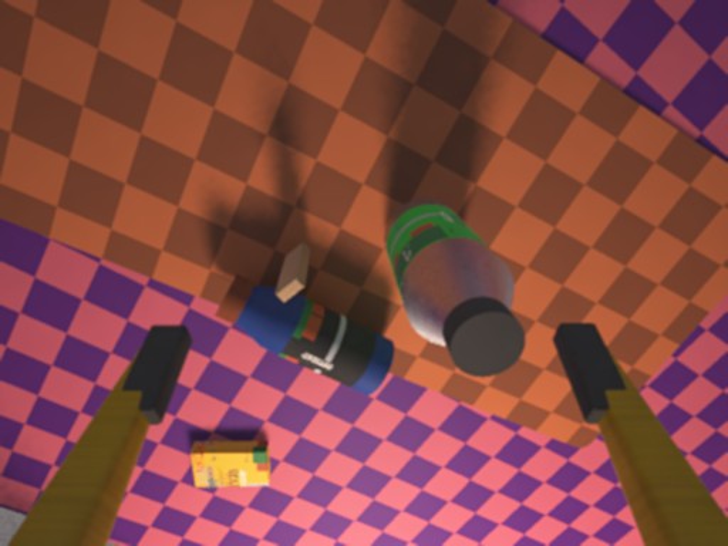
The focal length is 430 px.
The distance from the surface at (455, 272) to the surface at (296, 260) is 108 millimetres.
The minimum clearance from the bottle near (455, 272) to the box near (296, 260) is 50 millimetres.
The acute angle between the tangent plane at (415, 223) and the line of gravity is 0°.
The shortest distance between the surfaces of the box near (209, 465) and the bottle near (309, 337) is 98 millimetres.
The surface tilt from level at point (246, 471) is 0°.
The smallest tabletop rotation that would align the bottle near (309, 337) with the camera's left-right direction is 31°.
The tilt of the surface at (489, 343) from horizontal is 0°.
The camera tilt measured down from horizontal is 66°.
